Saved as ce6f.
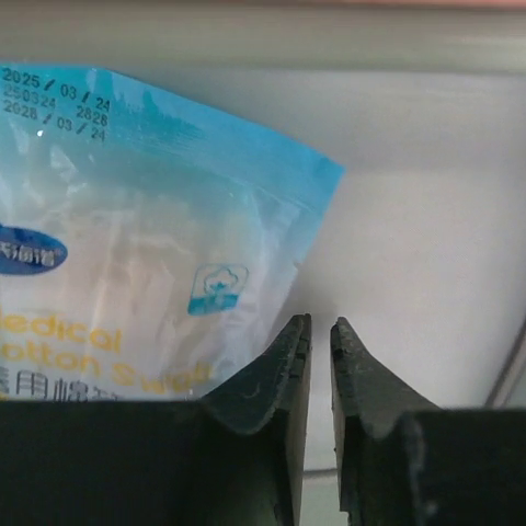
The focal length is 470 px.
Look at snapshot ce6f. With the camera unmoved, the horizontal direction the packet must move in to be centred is right.
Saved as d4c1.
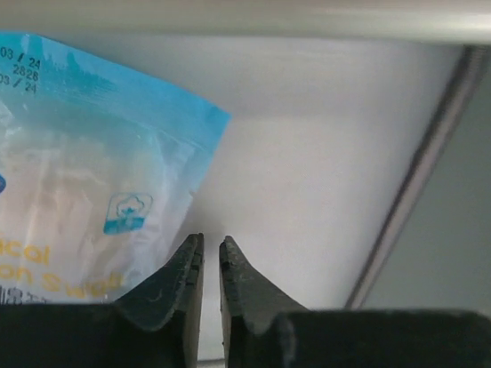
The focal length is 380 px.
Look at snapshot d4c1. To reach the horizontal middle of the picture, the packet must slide right.
